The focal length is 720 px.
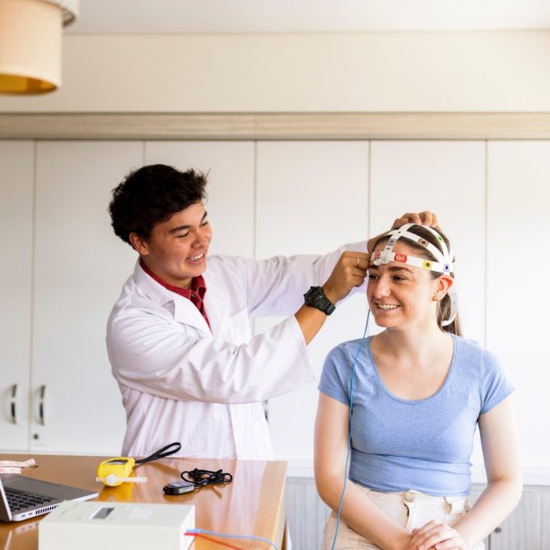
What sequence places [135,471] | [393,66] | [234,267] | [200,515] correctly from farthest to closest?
[393,66] > [234,267] > [135,471] > [200,515]

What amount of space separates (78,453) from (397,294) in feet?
7.02

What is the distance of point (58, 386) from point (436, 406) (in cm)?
222

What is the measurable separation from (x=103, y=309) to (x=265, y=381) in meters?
1.85

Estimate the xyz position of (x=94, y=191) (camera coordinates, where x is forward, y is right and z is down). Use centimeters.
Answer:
(353, -88, -41)

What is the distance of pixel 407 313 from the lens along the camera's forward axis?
193 cm

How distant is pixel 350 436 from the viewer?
6.39 ft

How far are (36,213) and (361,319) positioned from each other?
65.7 inches

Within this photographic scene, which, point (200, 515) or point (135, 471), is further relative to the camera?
point (135, 471)

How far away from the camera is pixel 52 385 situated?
352cm

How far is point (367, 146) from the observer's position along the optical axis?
11.2 ft

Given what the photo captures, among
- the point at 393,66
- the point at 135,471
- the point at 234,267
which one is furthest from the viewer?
the point at 393,66

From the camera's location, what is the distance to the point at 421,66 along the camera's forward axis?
335 cm

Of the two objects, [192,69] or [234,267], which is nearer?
[234,267]

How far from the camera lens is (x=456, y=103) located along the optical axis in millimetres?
3338

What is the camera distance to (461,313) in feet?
11.0

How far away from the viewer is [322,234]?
3.43m

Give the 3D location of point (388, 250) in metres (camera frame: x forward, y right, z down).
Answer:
(1.92, 0.30, -0.07)

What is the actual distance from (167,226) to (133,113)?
4.89ft

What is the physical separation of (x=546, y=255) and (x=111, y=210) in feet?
6.89

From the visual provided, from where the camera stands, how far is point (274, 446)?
343 cm

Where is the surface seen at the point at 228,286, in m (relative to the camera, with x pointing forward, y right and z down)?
(2.39, -0.15, 0.04)

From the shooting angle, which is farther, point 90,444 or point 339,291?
point 90,444
